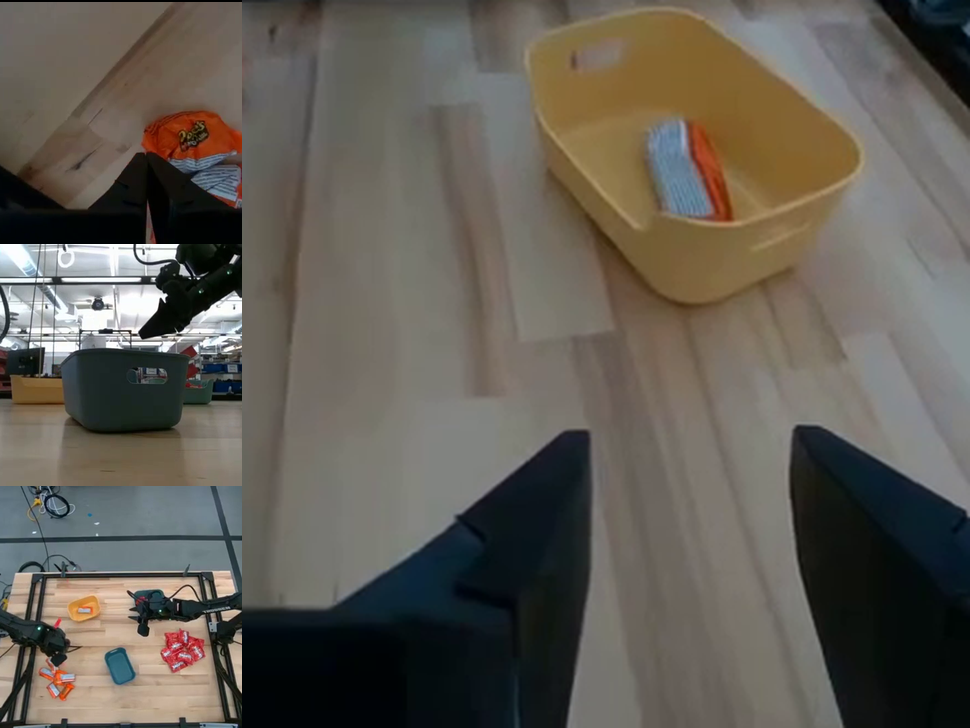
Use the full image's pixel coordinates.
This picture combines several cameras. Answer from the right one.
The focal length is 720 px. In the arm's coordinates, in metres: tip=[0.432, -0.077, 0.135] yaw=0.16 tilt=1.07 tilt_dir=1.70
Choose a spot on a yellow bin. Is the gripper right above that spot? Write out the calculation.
Yellow bin: at (722, 262)
Where the gripper would land: (618, 699)
Offset right in the image ~ 0.042 m
Offset up in the image ~ 0.156 m
Image right, in the arm's axes = (cos(yaw), sin(yaw)) = (cos(0.16), sin(0.16)) = (0.987, 0.159)
Image up, in the arm's axes = (-sin(yaw), cos(yaw)) = (-0.159, 0.987)
Move = offset right * image right + offset up * image up = 0.042 * (0.987, 0.159) + 0.156 * (-0.159, 0.987) = (0.017, 0.161) m
Target = tip + move = (0.432, -0.077) + (0.017, 0.161) = (0.449, 0.084) m
Distance to move = sqrt(0.017**2 + 0.161**2) = 0.162 m
Lined up (within 0.02 m)? 0.162 >= 0.02, so no
